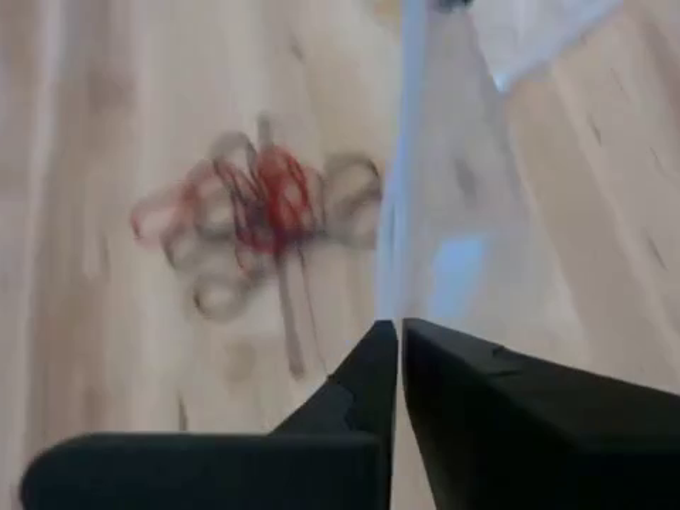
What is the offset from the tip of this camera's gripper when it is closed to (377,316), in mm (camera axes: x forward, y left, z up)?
(175, -10, -19)

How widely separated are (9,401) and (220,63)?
11.11 inches

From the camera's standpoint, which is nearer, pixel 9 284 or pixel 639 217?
pixel 639 217

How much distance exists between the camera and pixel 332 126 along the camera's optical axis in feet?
1.098

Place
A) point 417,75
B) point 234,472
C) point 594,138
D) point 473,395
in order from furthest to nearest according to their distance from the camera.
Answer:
point 417,75 → point 594,138 → point 473,395 → point 234,472

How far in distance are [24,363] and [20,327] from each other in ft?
0.082

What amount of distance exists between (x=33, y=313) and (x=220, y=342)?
135mm

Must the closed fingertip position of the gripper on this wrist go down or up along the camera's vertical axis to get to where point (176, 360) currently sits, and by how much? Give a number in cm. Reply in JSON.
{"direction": "down", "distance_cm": 4.7}

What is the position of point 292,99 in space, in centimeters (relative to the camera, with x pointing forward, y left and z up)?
(34.7, 3.5, 11.7)

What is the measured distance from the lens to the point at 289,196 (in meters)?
0.317

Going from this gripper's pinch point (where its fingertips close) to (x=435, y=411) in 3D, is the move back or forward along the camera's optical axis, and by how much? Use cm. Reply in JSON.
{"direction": "back", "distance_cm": 4.4}

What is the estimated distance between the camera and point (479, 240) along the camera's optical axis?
291 millimetres

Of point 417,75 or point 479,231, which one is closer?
point 479,231

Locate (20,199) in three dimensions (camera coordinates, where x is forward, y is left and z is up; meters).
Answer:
(0.347, 0.239, 0.042)

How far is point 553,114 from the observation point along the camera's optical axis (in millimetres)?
316

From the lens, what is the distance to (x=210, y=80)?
0.363 m

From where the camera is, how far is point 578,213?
11.40 inches

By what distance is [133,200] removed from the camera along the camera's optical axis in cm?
33.4

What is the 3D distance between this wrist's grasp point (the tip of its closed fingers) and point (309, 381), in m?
0.179

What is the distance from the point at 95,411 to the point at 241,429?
0.311 feet

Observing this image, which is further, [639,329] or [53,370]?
[53,370]

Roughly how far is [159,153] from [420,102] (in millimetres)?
197

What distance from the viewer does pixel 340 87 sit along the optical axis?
0.345 meters

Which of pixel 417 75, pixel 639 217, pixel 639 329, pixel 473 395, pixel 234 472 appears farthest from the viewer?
pixel 417 75

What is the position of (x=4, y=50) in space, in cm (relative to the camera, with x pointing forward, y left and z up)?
(40.3, 29.0, 17.7)

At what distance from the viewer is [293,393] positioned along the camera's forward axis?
10.81 inches

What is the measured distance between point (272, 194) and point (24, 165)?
20.2 cm
